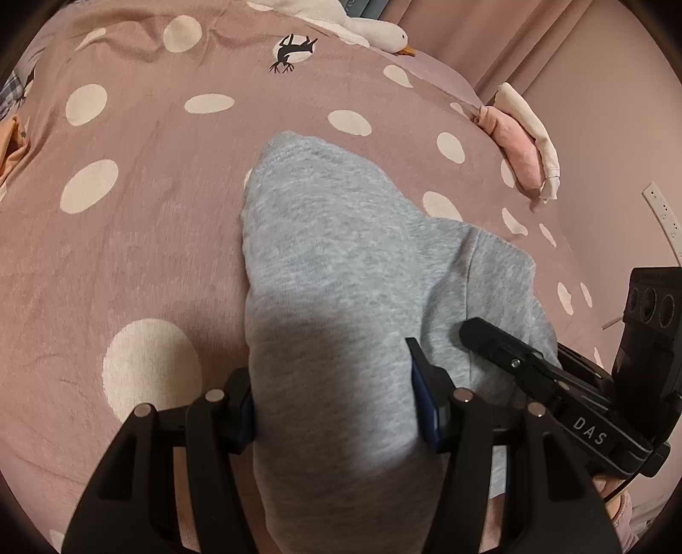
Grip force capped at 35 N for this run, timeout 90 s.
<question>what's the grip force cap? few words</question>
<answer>35 N max</answer>
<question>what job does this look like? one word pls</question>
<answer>Folding</answer>
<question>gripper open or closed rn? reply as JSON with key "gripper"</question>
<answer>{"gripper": "open"}</answer>
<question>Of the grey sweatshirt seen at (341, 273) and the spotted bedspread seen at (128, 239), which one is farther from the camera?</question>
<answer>The spotted bedspread, it's more distant.</answer>
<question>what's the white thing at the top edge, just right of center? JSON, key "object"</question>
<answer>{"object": "plush goose"}</answer>
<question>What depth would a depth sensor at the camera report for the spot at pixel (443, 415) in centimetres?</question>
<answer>Close to 7.0 centimetres.</answer>
